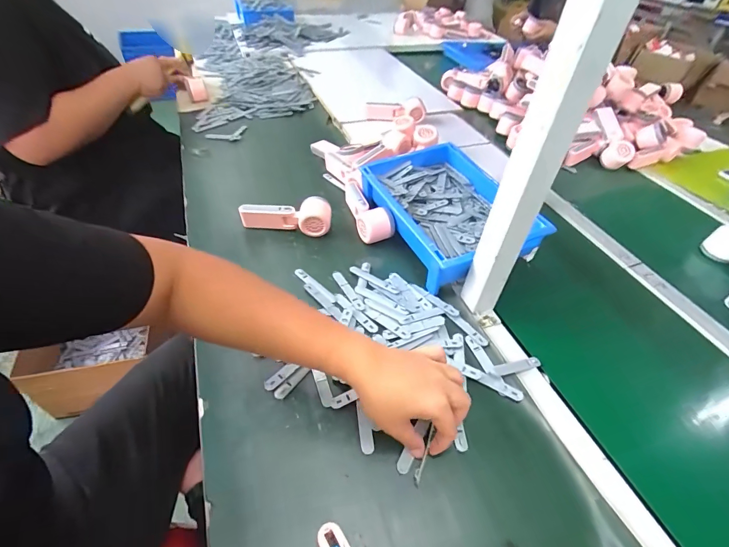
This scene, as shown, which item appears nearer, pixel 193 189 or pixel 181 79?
pixel 193 189

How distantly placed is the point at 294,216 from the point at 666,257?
2.577 ft

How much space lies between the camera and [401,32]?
1.663 metres

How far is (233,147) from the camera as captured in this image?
96.1cm

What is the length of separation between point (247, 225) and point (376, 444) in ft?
1.536

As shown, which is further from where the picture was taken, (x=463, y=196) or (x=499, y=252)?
(x=463, y=196)

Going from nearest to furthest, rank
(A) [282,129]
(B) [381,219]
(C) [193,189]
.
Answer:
(B) [381,219], (C) [193,189], (A) [282,129]

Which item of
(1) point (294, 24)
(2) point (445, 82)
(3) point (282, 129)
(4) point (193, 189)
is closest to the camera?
(4) point (193, 189)

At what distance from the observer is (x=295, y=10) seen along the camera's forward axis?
1.664 meters

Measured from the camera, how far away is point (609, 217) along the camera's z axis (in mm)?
838

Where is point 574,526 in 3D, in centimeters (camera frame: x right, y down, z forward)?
(22.4, 26.9, 38.9)

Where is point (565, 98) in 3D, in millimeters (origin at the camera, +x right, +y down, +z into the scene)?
(191, -167, 352)

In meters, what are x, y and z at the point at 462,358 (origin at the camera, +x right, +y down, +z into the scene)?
(0.139, 0.120, 0.516)

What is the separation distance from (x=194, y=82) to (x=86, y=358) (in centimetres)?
96.6

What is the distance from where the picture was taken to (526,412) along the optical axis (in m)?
0.468

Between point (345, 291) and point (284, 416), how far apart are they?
21.6 centimetres

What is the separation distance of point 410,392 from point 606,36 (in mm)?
372

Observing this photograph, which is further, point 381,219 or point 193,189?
point 193,189

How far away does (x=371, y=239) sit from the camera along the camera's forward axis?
67.3cm

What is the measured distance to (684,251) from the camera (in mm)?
769

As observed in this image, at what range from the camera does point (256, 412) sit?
0.455 meters

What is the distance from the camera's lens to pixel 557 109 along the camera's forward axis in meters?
0.360

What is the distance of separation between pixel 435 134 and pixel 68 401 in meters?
1.187
